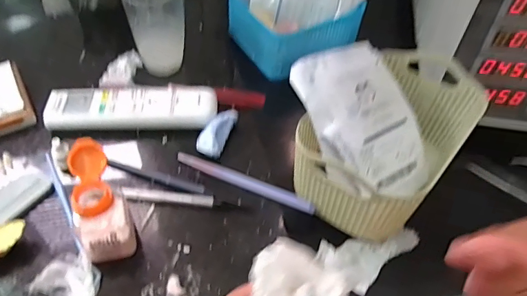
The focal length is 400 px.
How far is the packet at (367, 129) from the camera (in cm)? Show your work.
Edges: (337, 47), (398, 198)
Real size ≈ 14.6 cm
Apparent size = √((398 − 337)² + (198 − 47)²) = 163 px
Depth = focal length × real size / apparent size = 400 × 14.6 / 163 = 35.8 cm
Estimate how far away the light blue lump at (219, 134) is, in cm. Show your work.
Edges: (230, 109), (207, 157)
Real size ≈ 5.4 cm
Apparent size = √((230 − 207)² + (157 − 109)²) = 53 px
Depth = focal length × real size / apparent size = 400 × 5.4 / 53 = 40.8 cm
